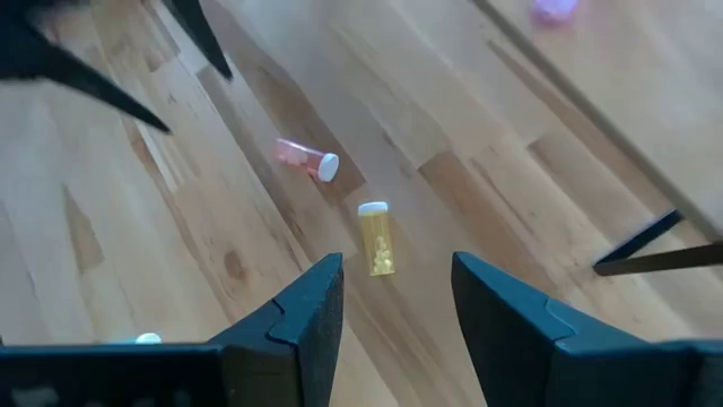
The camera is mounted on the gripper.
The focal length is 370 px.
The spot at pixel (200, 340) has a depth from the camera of 339 mm.
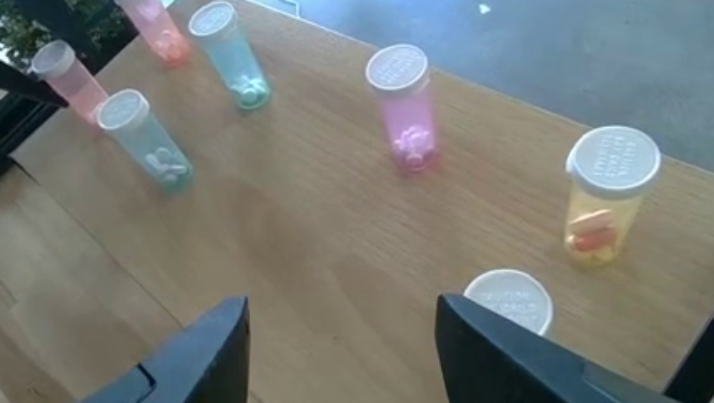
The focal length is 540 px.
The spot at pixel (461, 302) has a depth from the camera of 101 mm.
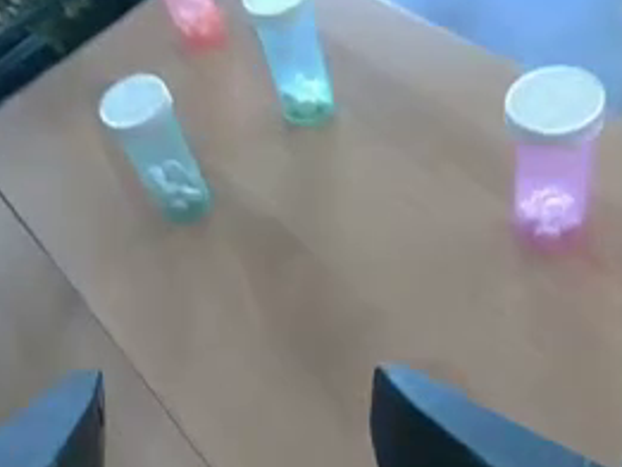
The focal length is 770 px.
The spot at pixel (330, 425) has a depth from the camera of 255 mm.
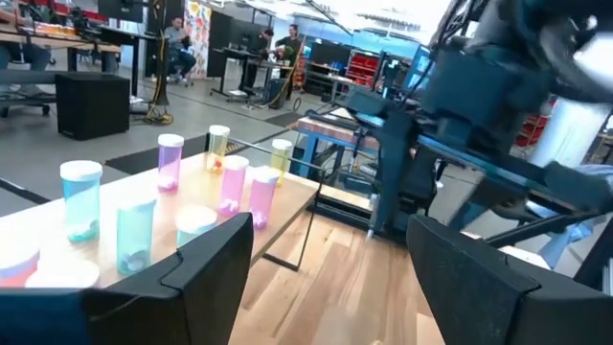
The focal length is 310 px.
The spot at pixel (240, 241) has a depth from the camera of 90 mm.
